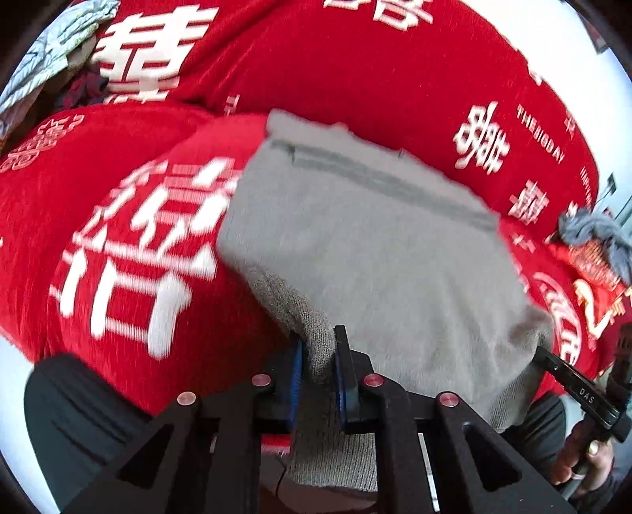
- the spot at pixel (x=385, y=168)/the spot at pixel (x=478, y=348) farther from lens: the spot at pixel (x=385, y=168)
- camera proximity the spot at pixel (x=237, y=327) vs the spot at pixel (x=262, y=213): the spot at pixel (x=237, y=327)
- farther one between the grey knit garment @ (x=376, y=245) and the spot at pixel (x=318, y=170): the spot at pixel (x=318, y=170)
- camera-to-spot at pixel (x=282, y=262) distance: 16.5 centimeters
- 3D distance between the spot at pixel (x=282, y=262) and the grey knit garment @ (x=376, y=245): 9.2 centimeters
